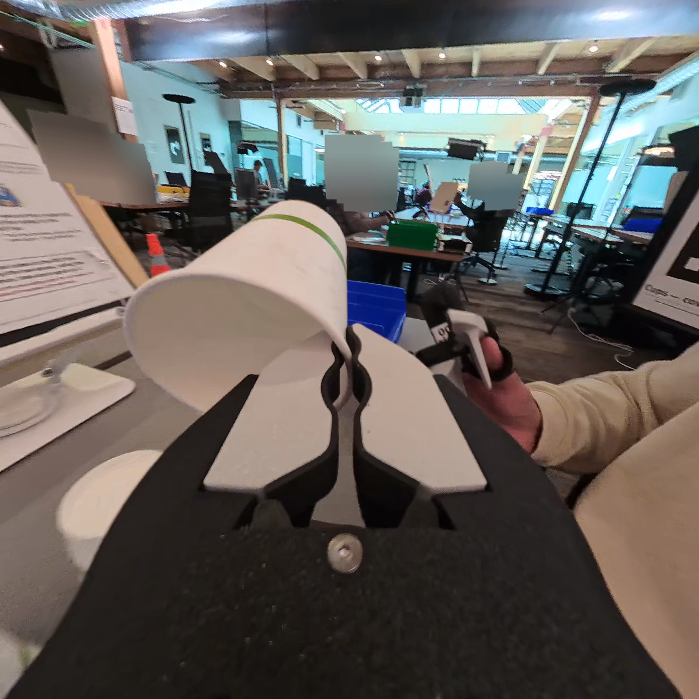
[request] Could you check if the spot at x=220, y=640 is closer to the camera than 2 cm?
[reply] no
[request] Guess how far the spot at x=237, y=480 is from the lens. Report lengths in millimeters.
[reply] 64
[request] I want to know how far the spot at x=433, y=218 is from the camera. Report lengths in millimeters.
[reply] 2807
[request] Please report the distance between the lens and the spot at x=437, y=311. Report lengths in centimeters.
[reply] 34
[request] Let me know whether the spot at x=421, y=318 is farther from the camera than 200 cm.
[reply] yes
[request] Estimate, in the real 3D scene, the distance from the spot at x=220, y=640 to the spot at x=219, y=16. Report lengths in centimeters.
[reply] 578
